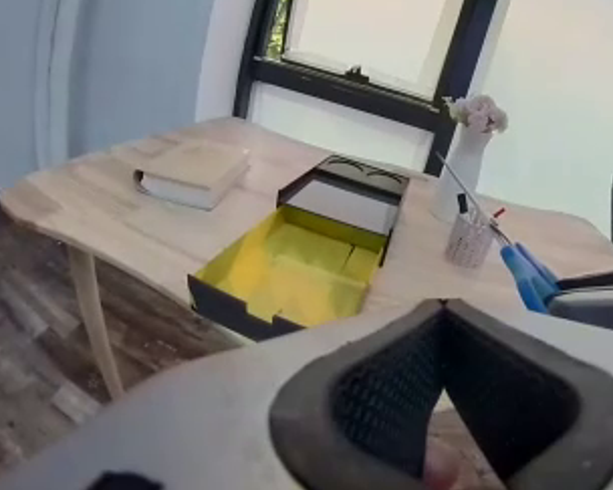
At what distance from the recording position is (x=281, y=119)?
54.33 inches

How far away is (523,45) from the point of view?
0.821 metres

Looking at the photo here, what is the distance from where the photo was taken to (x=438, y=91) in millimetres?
1086

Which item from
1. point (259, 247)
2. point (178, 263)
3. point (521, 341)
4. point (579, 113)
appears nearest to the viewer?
point (521, 341)

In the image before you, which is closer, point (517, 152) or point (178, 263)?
point (178, 263)

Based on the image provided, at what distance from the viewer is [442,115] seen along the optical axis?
1033mm

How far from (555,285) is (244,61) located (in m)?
1.415

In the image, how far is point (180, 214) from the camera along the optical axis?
57.3cm

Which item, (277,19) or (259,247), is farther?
(277,19)

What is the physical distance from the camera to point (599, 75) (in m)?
0.726

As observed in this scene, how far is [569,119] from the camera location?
2.902 feet

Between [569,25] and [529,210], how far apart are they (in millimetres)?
851

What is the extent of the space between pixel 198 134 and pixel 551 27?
137.9cm

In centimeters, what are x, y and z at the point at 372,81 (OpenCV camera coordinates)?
(26.2, -74.6, 126.3)

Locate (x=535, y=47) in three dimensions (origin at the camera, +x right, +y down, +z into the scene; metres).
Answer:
(0.872, -0.777, 0.801)

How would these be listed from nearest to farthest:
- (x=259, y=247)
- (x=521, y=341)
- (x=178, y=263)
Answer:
1. (x=521, y=341)
2. (x=178, y=263)
3. (x=259, y=247)

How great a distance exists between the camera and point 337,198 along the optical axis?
56.9 centimetres

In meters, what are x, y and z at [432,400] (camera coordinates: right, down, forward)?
(0.039, 0.056, 0.100)

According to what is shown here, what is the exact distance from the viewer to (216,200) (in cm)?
61.2

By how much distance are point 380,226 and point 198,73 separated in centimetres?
96.2

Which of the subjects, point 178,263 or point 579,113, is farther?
point 579,113

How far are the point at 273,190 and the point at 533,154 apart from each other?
1.122 metres

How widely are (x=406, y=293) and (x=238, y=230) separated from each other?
0.298 metres
